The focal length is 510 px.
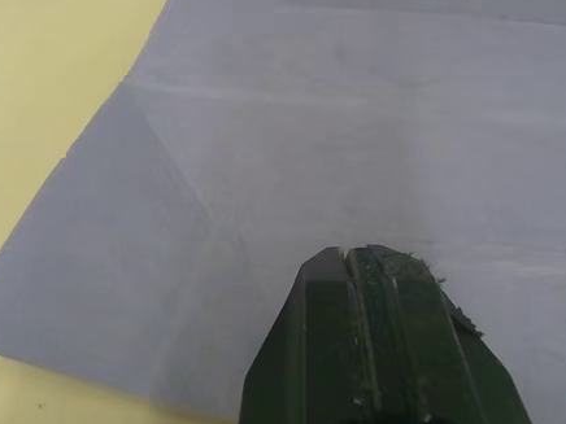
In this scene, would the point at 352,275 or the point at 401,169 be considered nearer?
the point at 352,275

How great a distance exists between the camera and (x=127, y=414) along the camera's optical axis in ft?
0.29

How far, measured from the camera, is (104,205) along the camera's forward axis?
11.0cm

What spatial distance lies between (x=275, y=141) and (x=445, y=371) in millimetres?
74

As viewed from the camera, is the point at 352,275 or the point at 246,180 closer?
the point at 352,275

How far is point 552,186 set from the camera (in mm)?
106

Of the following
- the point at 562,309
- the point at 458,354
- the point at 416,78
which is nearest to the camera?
the point at 458,354

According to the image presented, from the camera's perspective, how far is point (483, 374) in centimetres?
6.0

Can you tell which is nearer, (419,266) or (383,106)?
(419,266)

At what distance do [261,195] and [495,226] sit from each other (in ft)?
0.16

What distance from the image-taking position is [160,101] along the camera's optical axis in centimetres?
12.7

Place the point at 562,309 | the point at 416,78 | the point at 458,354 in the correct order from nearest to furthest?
the point at 458,354, the point at 562,309, the point at 416,78

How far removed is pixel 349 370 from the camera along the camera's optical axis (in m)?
0.06

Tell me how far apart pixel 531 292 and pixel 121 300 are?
0.252ft

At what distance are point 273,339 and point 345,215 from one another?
0.04m

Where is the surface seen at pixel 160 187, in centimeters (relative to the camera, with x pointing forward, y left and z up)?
(11.2, 2.6, 0.5)

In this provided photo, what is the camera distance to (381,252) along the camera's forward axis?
0.254 feet

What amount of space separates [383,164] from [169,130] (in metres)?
0.05

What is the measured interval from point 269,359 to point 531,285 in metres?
0.06

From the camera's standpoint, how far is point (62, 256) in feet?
0.34

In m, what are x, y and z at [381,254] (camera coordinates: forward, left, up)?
(0.077, -0.015, -0.007)

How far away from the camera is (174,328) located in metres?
0.09

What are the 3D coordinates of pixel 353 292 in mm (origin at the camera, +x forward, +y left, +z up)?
(69, -10, -11)
